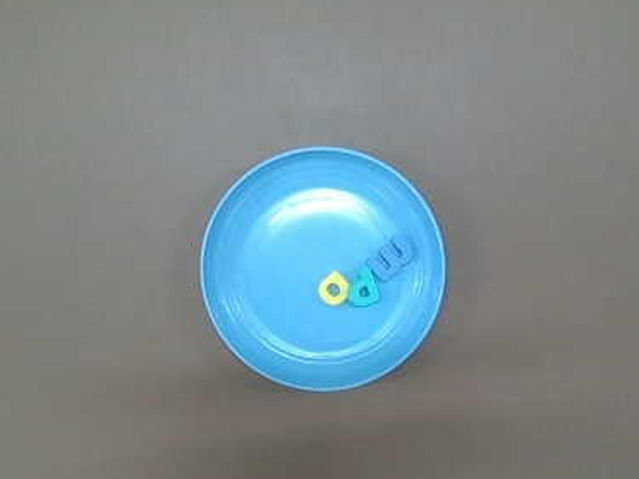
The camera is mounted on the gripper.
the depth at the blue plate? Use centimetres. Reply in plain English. Depth: 55.5 cm.
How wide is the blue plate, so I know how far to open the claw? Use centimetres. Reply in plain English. It's about 19.7 cm across.
